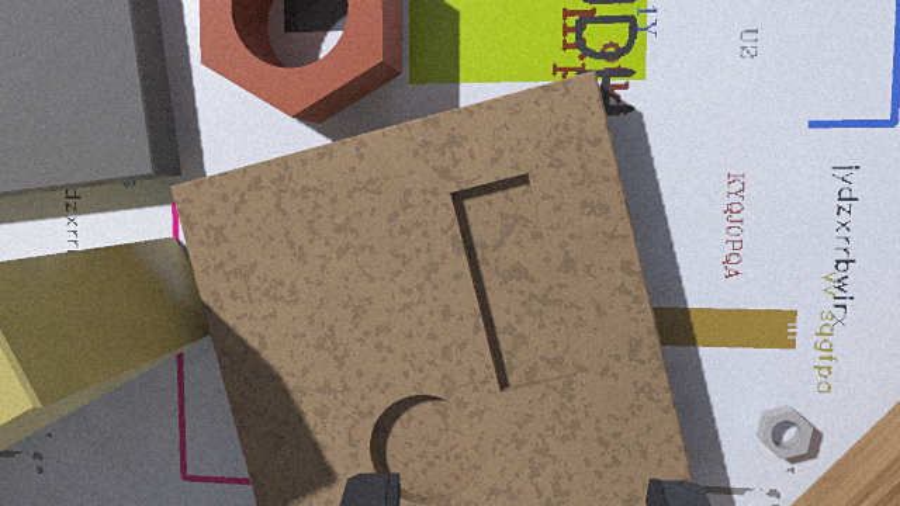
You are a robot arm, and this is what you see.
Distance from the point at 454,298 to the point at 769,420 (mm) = 72 millimetres
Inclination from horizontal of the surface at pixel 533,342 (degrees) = 0°
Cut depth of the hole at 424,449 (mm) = 4 millimetres
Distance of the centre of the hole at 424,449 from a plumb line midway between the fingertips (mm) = 27 millimetres
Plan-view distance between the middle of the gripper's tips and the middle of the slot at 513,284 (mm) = 24 millimetres
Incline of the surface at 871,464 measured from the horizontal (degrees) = 90°
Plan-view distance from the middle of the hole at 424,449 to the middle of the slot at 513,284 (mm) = 41 millimetres
